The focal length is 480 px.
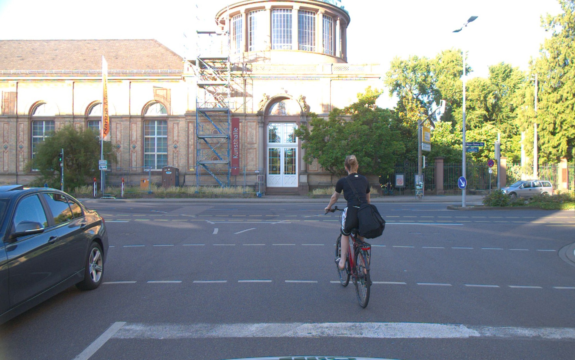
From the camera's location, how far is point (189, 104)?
40.7 m

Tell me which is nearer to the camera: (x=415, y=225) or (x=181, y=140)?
(x=415, y=225)

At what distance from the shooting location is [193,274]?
25.4 ft

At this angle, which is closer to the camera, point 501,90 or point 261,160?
point 261,160

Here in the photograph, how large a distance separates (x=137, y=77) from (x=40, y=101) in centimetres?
889

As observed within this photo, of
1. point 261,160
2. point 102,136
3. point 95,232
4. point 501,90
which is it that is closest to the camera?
point 95,232

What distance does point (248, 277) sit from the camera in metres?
7.50

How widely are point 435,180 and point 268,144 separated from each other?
14719mm

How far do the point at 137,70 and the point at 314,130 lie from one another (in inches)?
667

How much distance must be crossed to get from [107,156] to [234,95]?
1128 cm

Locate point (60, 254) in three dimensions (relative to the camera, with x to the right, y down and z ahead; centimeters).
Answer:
(-272, 87, 568)

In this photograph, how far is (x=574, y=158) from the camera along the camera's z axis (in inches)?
1703

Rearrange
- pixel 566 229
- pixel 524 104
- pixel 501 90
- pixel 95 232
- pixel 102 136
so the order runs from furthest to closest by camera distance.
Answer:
pixel 501 90 → pixel 524 104 → pixel 102 136 → pixel 566 229 → pixel 95 232

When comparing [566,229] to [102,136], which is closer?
[566,229]

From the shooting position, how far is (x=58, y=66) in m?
43.4

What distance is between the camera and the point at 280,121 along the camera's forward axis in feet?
135

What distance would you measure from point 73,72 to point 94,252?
40.2 metres

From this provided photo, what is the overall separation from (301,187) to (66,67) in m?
23.6

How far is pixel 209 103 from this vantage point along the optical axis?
3857 cm

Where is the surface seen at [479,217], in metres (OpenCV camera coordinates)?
(7.42, 1.52, 19.19)

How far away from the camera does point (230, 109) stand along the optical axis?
134ft

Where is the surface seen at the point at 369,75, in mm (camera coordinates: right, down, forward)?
(6458, -8111, 40654)

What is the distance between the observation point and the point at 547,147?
1658 inches
